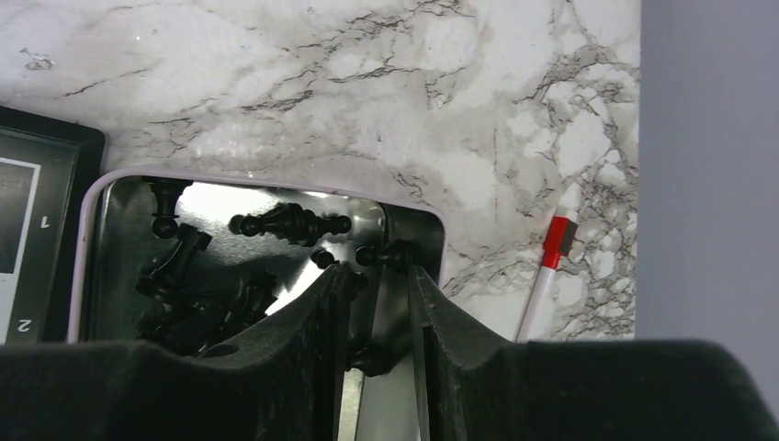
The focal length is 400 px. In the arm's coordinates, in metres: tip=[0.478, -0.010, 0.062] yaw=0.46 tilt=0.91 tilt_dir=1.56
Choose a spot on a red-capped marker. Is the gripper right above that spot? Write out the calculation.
Red-capped marker: at (558, 243)
Spot straight below the gripper: (340, 258)
Offset right in the image ≈ 0.148 m
Offset up in the image ≈ -0.004 m
Image right, in the arm's axes = (cos(yaw), sin(yaw)) = (cos(0.46), sin(0.46)) = (0.896, 0.444)
Image up, in the arm's axes = (-sin(yaw), cos(yaw)) = (-0.444, 0.896)
Move = offset right · image right + offset up · image up = 0.148 · (0.896, 0.444) + (-0.004) · (-0.444, 0.896) = (0.134, 0.062) m
New position = tip + move = (0.478, -0.010) + (0.134, 0.062) = (0.612, 0.052) m
Length of the move = √(0.134² + 0.062²) = 0.148 m
Lined up (within 0.02 m)? 0.148 ≥ 0.02, so no
